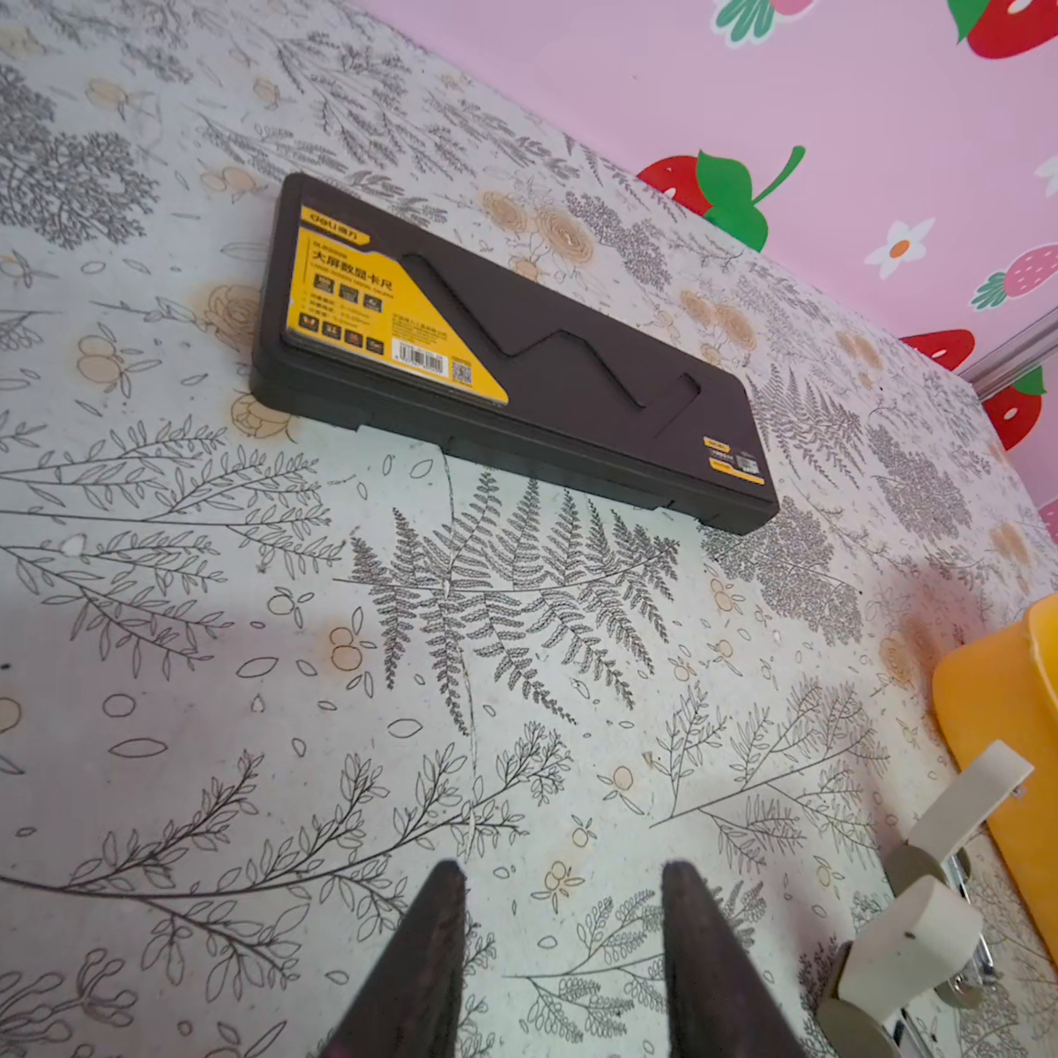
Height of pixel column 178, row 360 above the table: 0 millimeters
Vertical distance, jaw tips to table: 92 millimeters
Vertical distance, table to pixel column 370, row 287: 26 millimeters
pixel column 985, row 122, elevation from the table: 154 millimeters
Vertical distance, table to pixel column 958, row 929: 69 millimeters
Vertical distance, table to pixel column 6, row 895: 0 millimeters
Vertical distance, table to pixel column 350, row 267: 27 millimeters
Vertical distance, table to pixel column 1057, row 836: 38 millimeters
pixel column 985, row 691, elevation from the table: 36 millimeters
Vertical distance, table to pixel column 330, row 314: 27 millimeters
